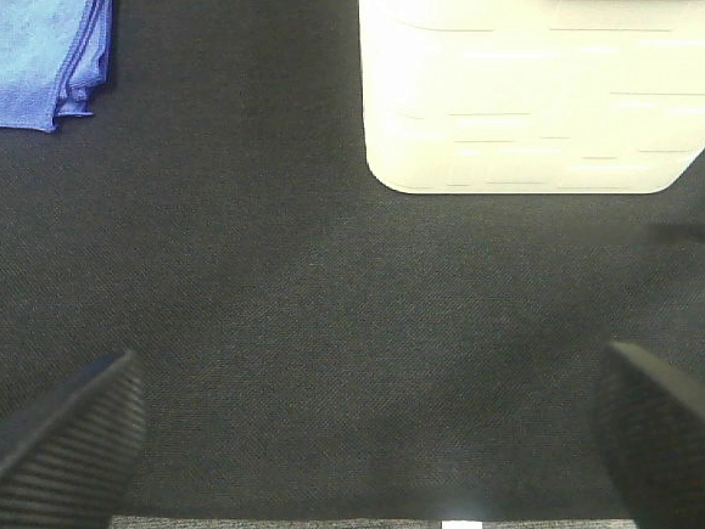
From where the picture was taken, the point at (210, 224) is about 40.3 centimetres away.
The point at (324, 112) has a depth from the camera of 45.8 centimetres.
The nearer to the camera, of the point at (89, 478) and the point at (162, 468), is the point at (89, 478).
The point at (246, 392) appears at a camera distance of 34.6 centimetres.
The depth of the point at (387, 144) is 37.1 centimetres.
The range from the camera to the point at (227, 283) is 38.1 centimetres.
